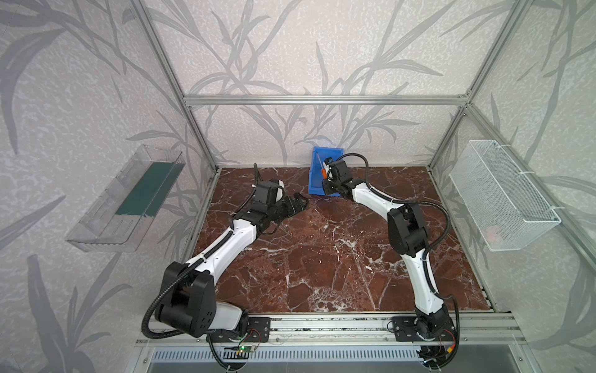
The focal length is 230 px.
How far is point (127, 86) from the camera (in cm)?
70.3
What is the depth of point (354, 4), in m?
0.736
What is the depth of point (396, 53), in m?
0.851
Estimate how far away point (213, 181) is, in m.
1.225
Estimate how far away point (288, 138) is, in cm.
114.1
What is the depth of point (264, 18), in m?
0.766
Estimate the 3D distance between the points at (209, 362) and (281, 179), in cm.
77.2
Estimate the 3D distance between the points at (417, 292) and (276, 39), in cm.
94.4
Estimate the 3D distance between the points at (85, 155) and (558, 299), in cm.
131.9
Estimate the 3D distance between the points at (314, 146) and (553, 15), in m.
0.907
